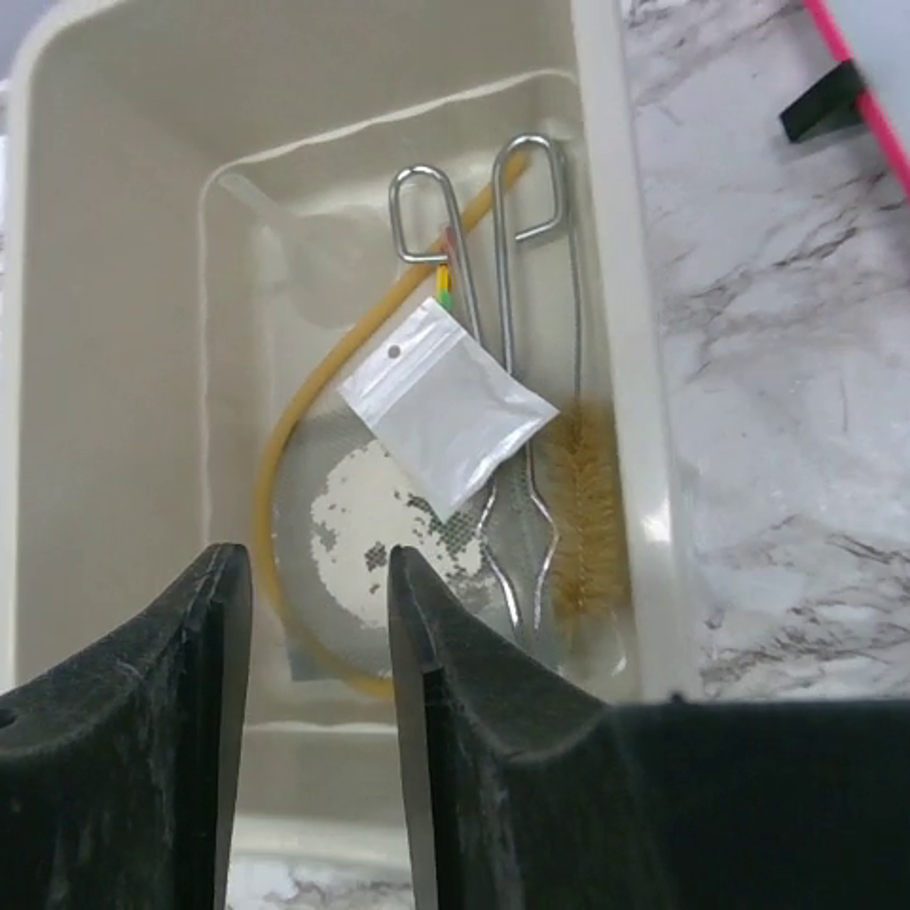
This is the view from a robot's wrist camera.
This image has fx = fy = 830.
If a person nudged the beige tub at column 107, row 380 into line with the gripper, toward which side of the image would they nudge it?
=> right
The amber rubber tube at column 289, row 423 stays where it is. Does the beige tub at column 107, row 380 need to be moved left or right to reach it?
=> right
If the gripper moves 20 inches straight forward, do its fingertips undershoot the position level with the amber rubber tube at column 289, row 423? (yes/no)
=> No.
